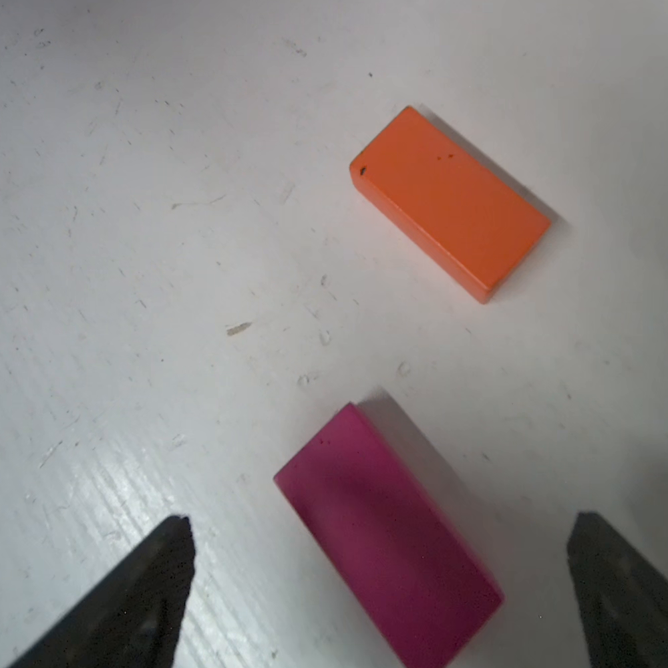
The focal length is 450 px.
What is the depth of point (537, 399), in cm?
13.6
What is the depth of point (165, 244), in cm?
16.1
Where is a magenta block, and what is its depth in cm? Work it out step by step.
Location: (387, 542)
Edge pixels: (344, 578), (436, 506)
Apparent size = sqrt((436 - 344)^2 + (578 - 506)^2) = 117 px
Actual size ≈ 3.0 cm
Distance from the camera = focal length * actual size / apparent size = 450 * 3.0 / 117 = 11.5 cm
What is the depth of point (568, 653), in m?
0.119
